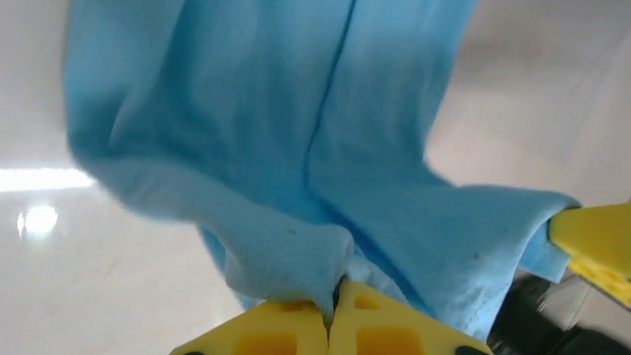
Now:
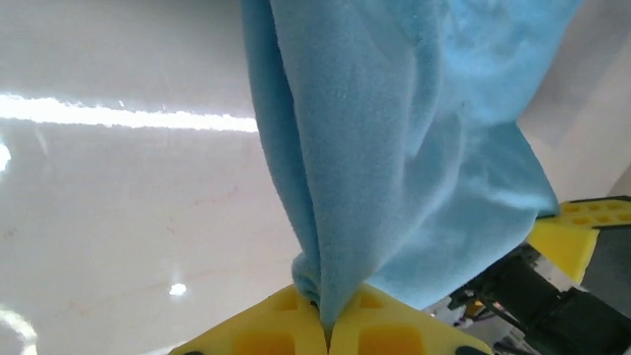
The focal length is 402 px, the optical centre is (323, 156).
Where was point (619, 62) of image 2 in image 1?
[576, 81]
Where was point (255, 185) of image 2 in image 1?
[140, 254]
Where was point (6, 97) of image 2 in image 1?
out of view
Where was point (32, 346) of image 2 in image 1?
out of view
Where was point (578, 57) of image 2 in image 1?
[516, 84]
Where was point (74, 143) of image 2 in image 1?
out of view
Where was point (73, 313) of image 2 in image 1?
out of view
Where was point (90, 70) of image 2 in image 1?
out of view
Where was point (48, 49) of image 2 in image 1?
out of view
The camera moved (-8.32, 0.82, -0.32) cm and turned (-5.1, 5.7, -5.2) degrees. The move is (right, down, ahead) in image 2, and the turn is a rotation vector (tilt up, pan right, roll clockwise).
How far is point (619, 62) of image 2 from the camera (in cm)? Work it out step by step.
Match in image 1: (576, 81)
Lens distortion: small
Corrected for the turn = (576, 81) rotated by (5.1, -5.7, 5.2) degrees = (534, 69)
Disparity in x = 534 - 619 = -85 px
Pixels from centre = 534 - 323 = 211 px
Depth = (focal length · move right - pixels from centre · move ahead) / disparity = (402 · (-8.32) - 211 · (-0.32)) / (-85) = (-3344.64 - (-67.52)) / (-85) = -3277.12 / (-85) = 38.6 cm
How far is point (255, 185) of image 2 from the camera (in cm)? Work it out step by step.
Match in image 1: (140, 254)
Lens distortion: small
Corrected for the turn = (140, 254) rotated by (5.1, -5.7, 5.2) degrees = (86, 202)
Disparity in x = 86 - 255 = -169 px
Pixels from centre = 86 - 323 = -237 px
Depth = (focal length · move right - pixels from centre · move ahead) / disparity = (402 · (-8.32) - (-237) · (-0.32)) / (-169) = (-3344.64 - 75.84) / (-169) = -3420.48 / (-169) = 20.2 cm
